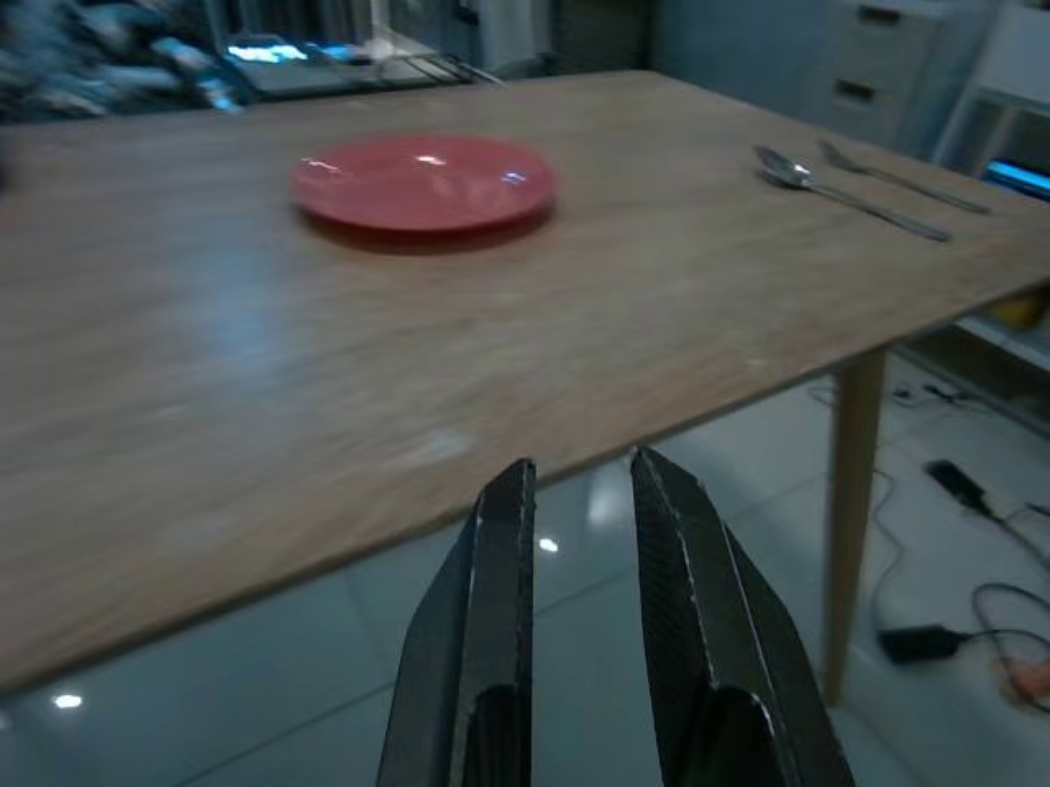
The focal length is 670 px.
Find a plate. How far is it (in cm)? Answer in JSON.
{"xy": [476, 189], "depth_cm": 52.7}
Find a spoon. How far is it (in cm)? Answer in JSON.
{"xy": [781, 171], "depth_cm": 57.0}
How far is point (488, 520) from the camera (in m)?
0.087
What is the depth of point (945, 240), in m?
0.491
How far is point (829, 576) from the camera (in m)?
0.742
